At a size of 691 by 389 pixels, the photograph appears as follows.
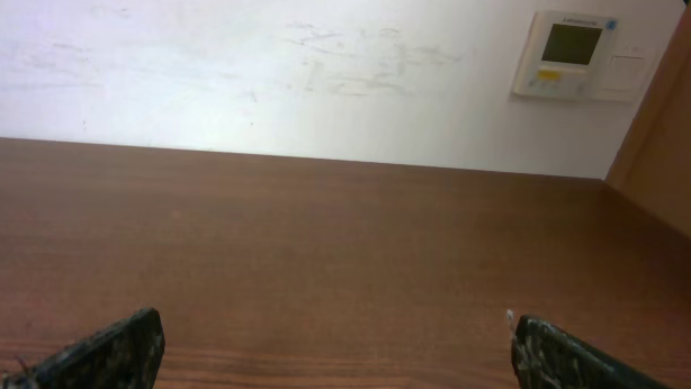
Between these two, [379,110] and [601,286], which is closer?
[601,286]

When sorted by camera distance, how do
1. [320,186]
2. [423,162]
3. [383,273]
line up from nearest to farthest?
[383,273] → [320,186] → [423,162]

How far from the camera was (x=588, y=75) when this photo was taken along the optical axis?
587mm

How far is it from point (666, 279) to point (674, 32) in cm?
39.4

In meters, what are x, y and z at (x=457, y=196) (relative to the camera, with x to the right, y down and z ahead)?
(0.171, 0.002, 0.560)

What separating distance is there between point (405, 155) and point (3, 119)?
2.134 feet

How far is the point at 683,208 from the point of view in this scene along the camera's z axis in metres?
0.540

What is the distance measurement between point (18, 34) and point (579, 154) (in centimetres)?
91.2

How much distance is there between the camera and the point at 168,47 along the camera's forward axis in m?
0.535

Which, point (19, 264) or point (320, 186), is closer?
point (19, 264)

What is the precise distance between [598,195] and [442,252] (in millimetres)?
380

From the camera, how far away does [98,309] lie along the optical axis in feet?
0.982

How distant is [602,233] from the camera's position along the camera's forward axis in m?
0.506

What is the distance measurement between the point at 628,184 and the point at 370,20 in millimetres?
520

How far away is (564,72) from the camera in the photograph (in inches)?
22.91

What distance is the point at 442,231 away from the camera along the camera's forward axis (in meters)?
0.466

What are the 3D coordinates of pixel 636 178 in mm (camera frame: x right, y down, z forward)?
(492, -28, 617)

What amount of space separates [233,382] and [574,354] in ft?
0.809

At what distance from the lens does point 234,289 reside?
33.7 centimetres

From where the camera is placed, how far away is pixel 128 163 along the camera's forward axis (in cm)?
54.0

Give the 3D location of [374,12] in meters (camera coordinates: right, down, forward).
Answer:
(0.042, -0.266, 0.532)

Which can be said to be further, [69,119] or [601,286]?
[69,119]

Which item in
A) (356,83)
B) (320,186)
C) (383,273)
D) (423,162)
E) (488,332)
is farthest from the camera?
(423,162)
